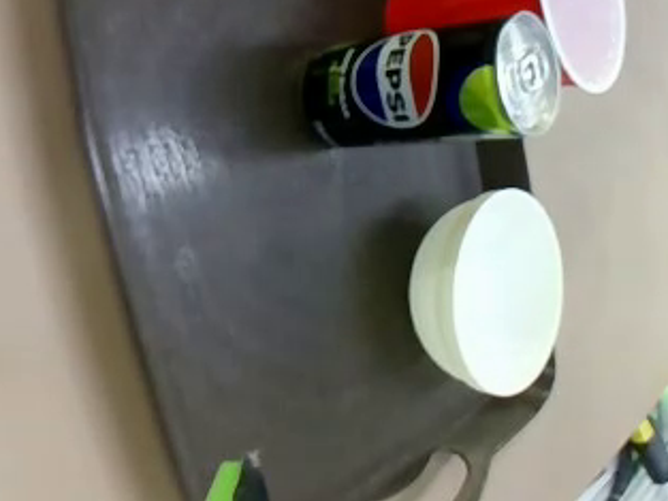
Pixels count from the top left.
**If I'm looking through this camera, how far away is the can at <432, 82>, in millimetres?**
Somewhere near 304 mm.

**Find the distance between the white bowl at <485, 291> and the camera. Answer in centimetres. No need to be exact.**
Somewhere near 39 cm.

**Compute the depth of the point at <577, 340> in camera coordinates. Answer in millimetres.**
588 mm from the camera.

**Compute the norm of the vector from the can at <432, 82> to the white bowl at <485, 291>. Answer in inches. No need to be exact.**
Around 5 in.

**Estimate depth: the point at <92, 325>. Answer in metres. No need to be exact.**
That's 0.30 m.

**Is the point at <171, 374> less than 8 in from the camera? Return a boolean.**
false

